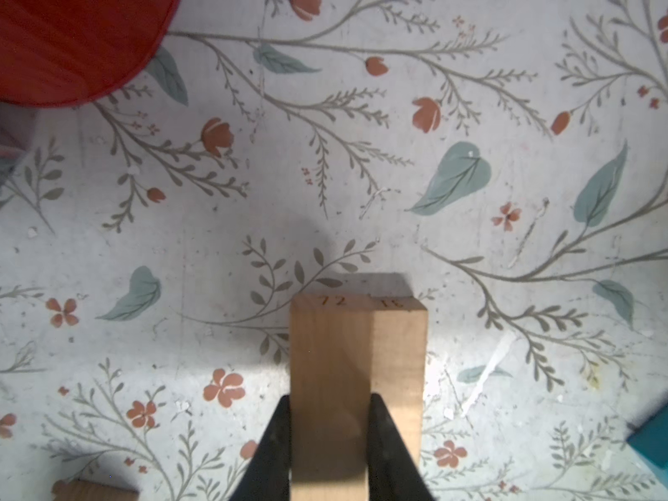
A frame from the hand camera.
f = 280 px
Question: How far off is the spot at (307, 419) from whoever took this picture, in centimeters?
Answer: The spot at (307, 419) sits about 8.8 centimeters away.

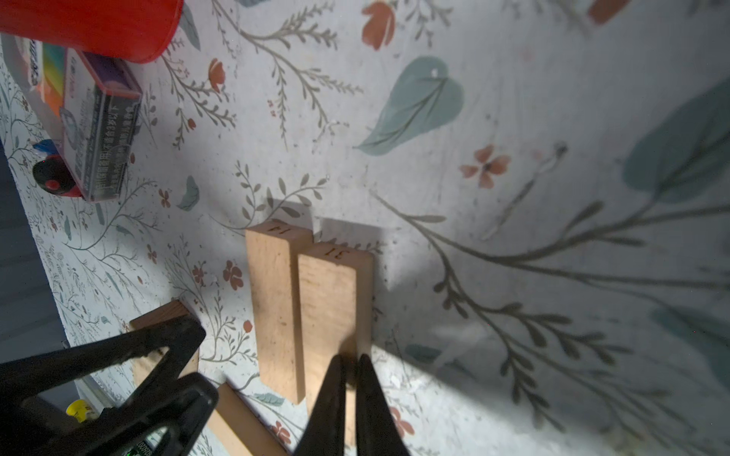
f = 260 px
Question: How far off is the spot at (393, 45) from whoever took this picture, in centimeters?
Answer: The spot at (393, 45) sits about 7.5 centimeters away.

